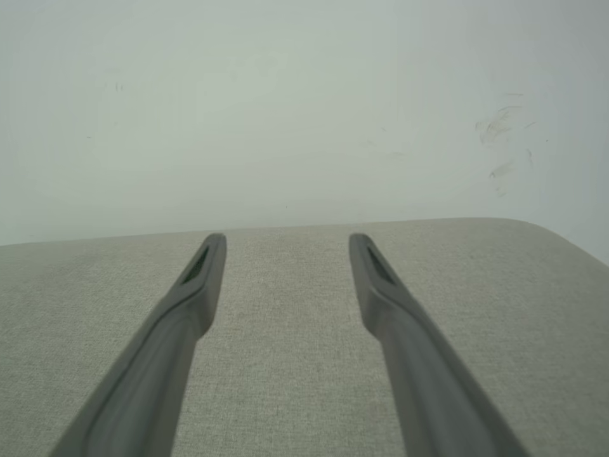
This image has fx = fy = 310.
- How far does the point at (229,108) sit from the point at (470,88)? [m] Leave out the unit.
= 0.46
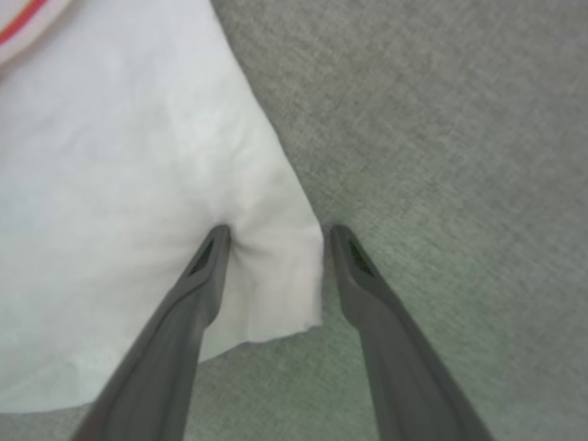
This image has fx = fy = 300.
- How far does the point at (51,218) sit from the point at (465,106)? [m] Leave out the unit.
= 0.13
